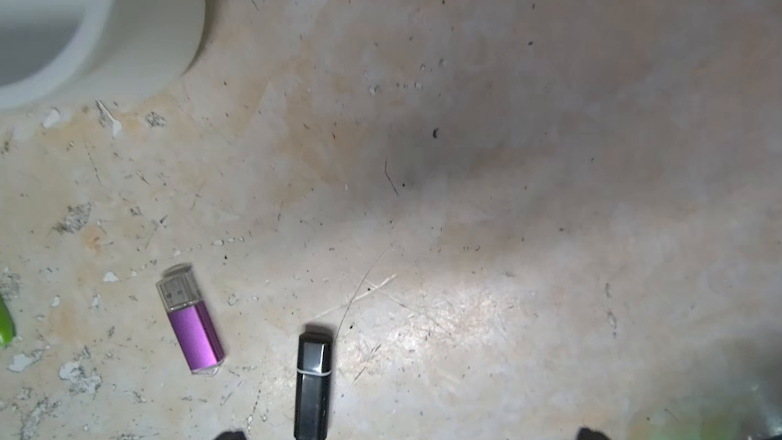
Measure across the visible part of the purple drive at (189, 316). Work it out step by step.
Real size ≈ 5.3 cm
Opposite edges: (170, 268), (210, 371)
Size in pixels = √((210 - 170)² + (371 - 268)²) = 110 px
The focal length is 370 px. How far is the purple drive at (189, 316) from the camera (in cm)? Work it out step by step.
Depth = focal length · real size / size in pixels = 370 · 5.3 / 110 = 17.8 cm
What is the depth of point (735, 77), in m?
0.160
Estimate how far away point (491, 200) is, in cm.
17.5
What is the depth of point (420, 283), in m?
0.185
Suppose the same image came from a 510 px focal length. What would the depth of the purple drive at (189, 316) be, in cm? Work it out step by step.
Depth = focal length · real size / size in pixels = 510 · 5.3 / 110 = 24.6 cm
